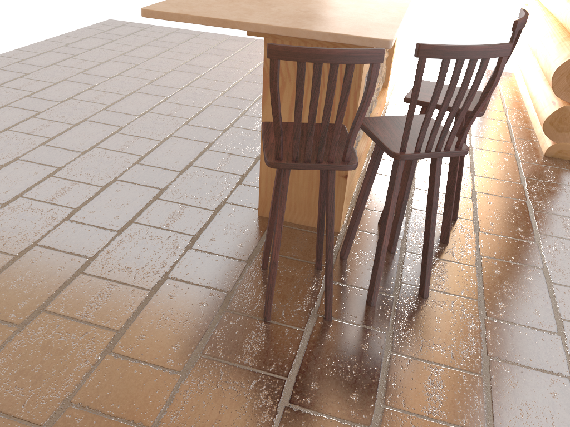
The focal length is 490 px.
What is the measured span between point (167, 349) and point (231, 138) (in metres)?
2.31

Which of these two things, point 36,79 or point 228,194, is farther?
point 36,79

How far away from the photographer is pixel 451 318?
249cm

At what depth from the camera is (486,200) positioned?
3.53 meters

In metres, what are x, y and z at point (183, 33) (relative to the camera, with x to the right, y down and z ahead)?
(-1.46, -2.61, 7.13)

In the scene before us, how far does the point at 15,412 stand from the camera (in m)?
1.91

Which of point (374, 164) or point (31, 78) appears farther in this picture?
point (31, 78)

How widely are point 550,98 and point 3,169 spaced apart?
4427 millimetres

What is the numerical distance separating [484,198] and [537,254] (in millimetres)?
662

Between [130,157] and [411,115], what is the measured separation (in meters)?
2.46

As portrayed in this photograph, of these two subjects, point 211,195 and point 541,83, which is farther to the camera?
point 541,83

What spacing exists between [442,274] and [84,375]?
6.24 ft

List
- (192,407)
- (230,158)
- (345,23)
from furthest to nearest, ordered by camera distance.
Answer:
(230,158), (345,23), (192,407)

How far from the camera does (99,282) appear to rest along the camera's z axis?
2.57 m

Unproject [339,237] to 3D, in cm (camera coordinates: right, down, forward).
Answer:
(34, 15, 304)

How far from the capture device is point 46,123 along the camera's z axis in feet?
13.8

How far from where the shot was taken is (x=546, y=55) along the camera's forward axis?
4.29m

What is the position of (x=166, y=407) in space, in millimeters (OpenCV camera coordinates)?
(-474, 774, 1969)

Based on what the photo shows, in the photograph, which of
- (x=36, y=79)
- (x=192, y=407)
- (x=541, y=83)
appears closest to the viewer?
(x=192, y=407)

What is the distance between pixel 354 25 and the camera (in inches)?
90.4

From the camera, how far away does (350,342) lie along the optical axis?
2.32 metres

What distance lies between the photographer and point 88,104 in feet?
15.1

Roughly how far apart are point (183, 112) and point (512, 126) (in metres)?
3.15
